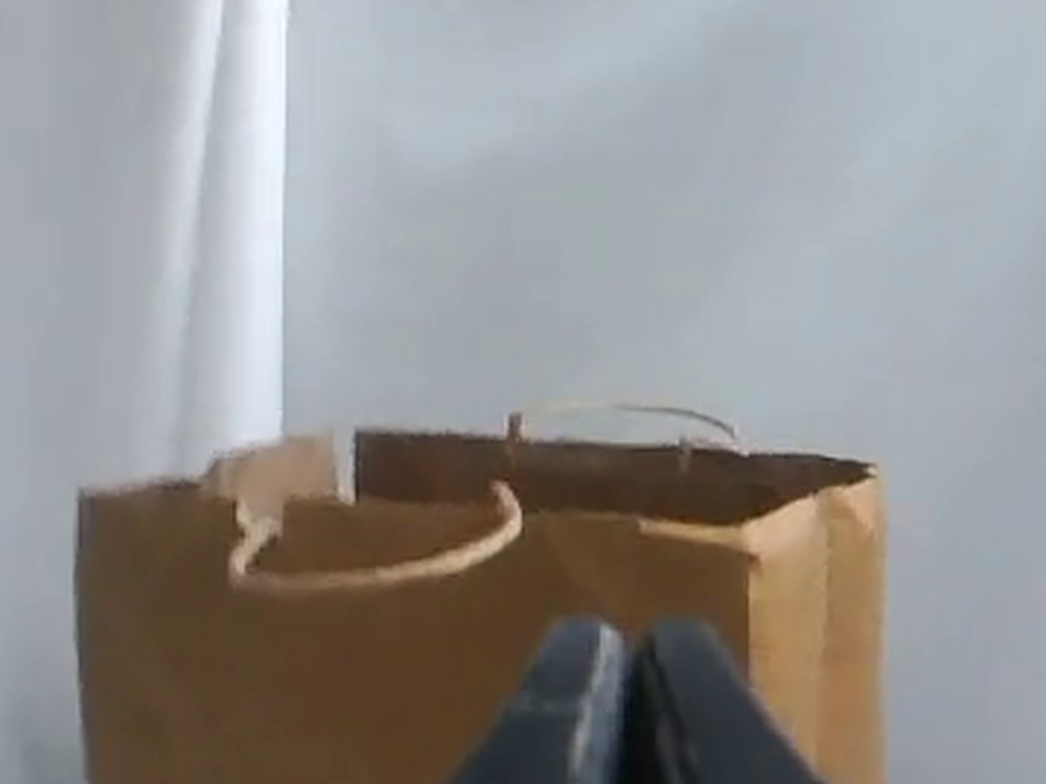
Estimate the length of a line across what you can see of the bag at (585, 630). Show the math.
Actual size ≈ 24.9 cm
Edges: (88, 758), (884, 554)
Size in pixels = √((884 - 88)² + (758 - 554)²) = 822 px
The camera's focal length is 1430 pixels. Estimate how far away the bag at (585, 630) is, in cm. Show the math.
Distance from the camera = focal length · actual size / size in pixels = 1430 · 24.9 / 822 = 43.3 cm
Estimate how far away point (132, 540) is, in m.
0.420
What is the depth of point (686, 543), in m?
0.366
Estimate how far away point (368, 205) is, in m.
0.889
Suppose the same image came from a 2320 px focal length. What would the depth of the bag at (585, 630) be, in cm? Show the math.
Distance from the camera = focal length · actual size / size in pixels = 2320 · 24.9 / 822 = 70.3 cm
